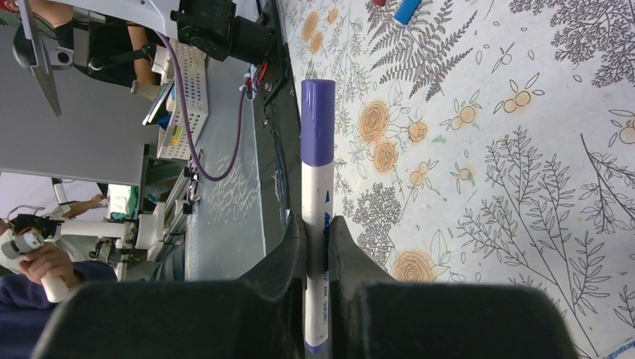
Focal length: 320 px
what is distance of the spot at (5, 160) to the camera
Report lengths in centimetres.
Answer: 180.2 cm
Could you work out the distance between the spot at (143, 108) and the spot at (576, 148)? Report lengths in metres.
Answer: 2.575 m
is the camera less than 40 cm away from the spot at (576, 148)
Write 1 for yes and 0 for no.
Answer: 1
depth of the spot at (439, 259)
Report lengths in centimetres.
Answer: 23.4 cm
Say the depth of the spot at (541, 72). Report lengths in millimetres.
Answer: 194 mm
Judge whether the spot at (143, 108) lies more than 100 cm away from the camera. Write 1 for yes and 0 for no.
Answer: 1
